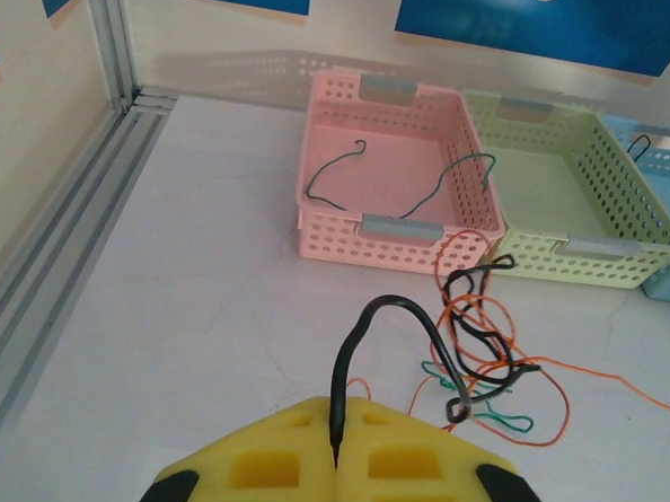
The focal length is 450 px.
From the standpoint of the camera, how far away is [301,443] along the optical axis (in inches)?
2.85

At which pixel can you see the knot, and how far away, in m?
[483,348], 0.439 m

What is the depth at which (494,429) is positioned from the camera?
1.255 ft

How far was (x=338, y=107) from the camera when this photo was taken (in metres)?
0.64

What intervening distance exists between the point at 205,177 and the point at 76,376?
27.5 centimetres

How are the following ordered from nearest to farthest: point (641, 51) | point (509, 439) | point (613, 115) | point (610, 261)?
point (509, 439) < point (610, 261) < point (641, 51) < point (613, 115)

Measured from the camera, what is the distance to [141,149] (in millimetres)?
586

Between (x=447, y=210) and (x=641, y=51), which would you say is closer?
(x=447, y=210)

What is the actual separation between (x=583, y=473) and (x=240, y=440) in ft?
1.32

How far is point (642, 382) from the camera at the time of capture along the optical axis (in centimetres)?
44.1

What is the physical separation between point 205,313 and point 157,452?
0.423 ft

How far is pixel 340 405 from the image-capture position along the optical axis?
0.08m

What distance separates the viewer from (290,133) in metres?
0.64

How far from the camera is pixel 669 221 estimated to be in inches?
19.42

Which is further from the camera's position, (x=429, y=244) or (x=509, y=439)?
(x=429, y=244)

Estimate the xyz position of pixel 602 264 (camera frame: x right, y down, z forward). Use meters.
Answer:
(0.293, 0.015, 0.484)

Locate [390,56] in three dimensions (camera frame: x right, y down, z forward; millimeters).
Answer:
(83, -288, 660)

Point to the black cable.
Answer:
(388,299)

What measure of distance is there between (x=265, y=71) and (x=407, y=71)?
217 mm
